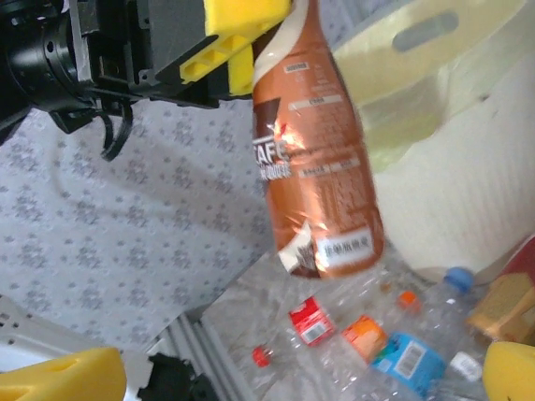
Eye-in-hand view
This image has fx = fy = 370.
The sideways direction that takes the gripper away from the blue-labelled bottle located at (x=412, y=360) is left.
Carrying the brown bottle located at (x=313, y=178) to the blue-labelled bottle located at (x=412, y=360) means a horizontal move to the right in the frame.
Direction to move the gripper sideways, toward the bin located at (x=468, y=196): right.
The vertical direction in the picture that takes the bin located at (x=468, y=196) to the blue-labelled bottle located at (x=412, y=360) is down.
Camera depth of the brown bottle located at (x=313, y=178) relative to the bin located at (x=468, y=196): closer.
